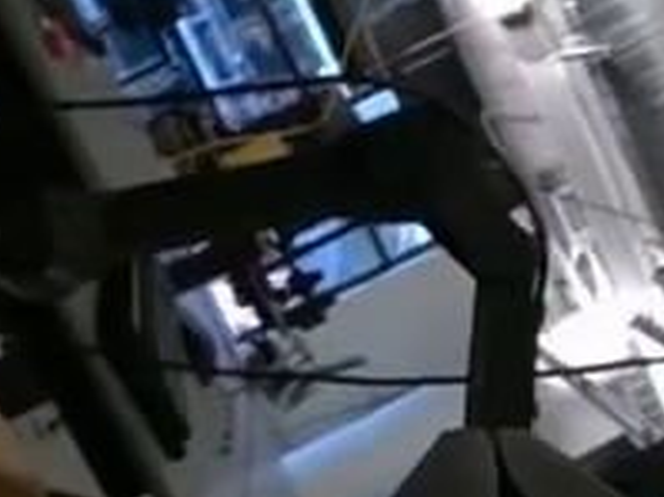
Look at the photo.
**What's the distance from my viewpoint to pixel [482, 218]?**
~64.7 cm

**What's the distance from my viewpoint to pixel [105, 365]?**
~113.6 cm

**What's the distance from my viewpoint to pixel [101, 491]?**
~113.6 cm

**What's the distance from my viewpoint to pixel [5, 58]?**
~102.5 cm

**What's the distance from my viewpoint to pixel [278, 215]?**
~69.5 cm

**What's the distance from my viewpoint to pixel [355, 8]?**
~419.7 cm

